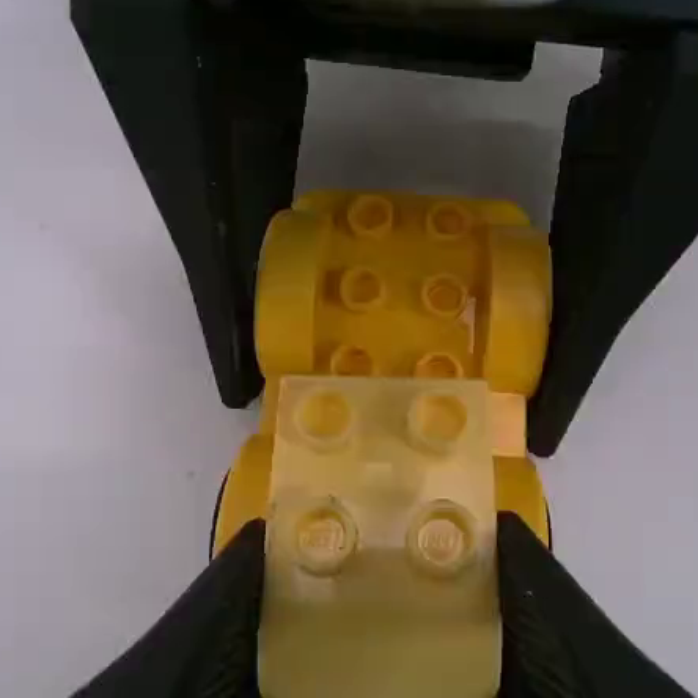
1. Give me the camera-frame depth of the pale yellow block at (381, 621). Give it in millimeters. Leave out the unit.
78
